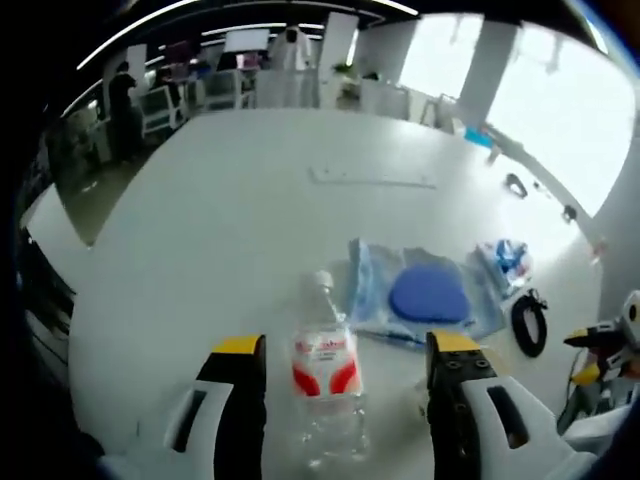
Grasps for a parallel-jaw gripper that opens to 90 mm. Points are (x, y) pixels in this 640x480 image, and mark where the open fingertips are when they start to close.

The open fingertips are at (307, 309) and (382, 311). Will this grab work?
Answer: No

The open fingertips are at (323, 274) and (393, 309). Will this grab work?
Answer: No

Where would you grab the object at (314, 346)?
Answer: [[278, 338], [360, 337]]

